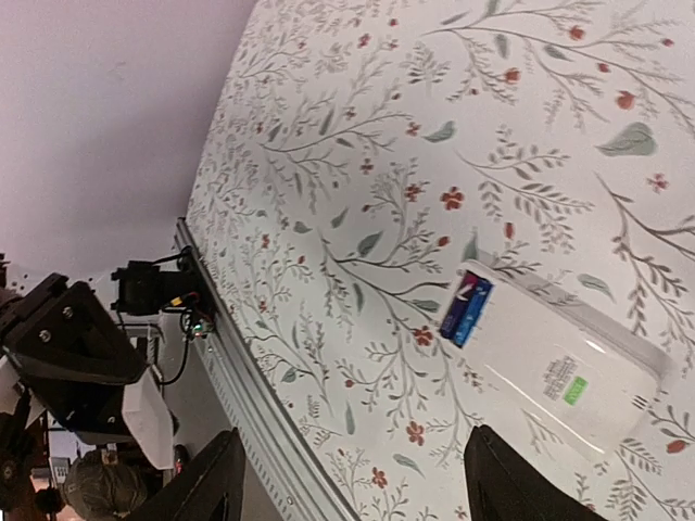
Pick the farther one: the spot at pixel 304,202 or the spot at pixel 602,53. the spot at pixel 304,202
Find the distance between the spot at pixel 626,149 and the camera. around 152 millimeters
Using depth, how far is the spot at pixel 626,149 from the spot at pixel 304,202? around 292 millimeters
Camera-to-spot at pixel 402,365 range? around 263 millimeters
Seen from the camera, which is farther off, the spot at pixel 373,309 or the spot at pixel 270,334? the spot at pixel 270,334
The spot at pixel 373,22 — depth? around 310 millimeters
